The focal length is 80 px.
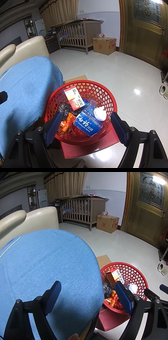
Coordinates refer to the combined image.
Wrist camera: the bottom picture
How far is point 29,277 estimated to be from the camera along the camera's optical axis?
23.7 centimetres

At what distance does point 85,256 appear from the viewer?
315 mm

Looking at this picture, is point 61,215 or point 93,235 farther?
point 61,215

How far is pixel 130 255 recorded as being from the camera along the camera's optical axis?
1.23m

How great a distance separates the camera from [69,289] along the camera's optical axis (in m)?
0.21

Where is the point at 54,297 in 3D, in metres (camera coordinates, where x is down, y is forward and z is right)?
(0.050, 0.083, -0.037)

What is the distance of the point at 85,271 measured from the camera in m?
0.26

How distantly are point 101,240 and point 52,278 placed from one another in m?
1.48

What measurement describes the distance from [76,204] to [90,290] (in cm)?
208.5

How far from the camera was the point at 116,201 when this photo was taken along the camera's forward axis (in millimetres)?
1604

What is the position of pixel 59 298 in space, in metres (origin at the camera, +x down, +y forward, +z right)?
(0.115, 0.190, -0.069)

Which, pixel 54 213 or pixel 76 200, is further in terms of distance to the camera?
pixel 76 200

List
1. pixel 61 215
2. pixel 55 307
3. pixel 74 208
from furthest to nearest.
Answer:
pixel 61 215 > pixel 74 208 > pixel 55 307

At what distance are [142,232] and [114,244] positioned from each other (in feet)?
3.33

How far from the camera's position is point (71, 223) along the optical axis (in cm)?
238.7

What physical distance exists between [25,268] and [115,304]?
1.320 ft

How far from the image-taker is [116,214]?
185.1 centimetres
